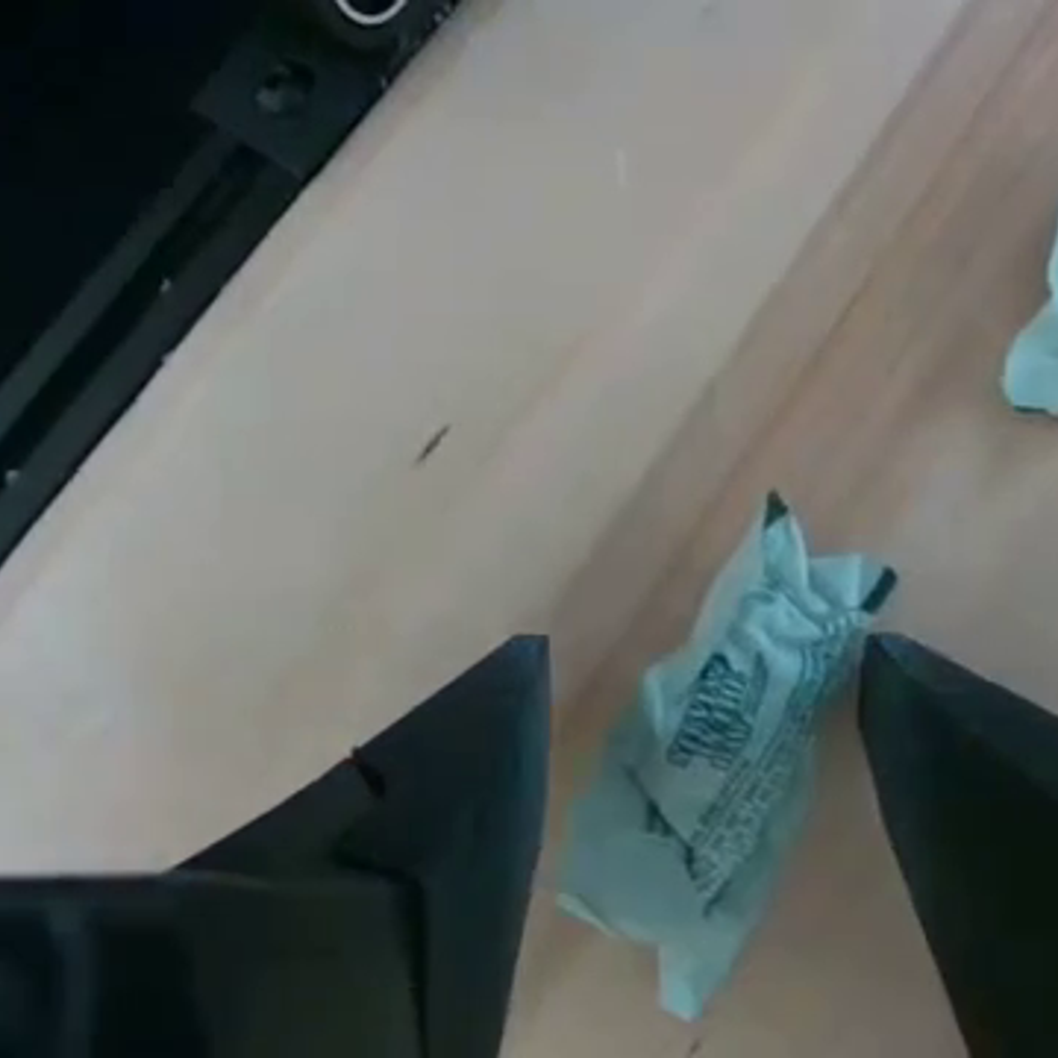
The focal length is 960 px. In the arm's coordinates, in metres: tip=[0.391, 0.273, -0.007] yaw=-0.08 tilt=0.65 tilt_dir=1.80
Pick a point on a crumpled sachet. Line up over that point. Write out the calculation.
Crumpled sachet: pixel (730, 733)
Where the gripper would land: (730, 685)
Error right in the picture: about 0.001 m
Error up in the picture: about -0.006 m
Picture right, in the arm's axes = (cos(yaw), sin(yaw)) = (cos(-0.08), sin(-0.08)) = (0.997, -0.080)
Picture up, in the arm's axes = (-sin(yaw), cos(yaw)) = (0.080, 0.997)
Move = error right * picture right + error up * picture up = 0.001 * (0.997, -0.080) + (-0.006) * (0.080, 0.997) = (0.001, -0.006) m
Target = tip + move = (0.391, 0.273) + (0.001, -0.006) = (0.392, 0.267) m
Length of the move = sqrt(0.001^2 + (-0.006)^2) = 0.006 m
Lined up before moving (within 0.02 m)? 0.006 < 0.02, so yes
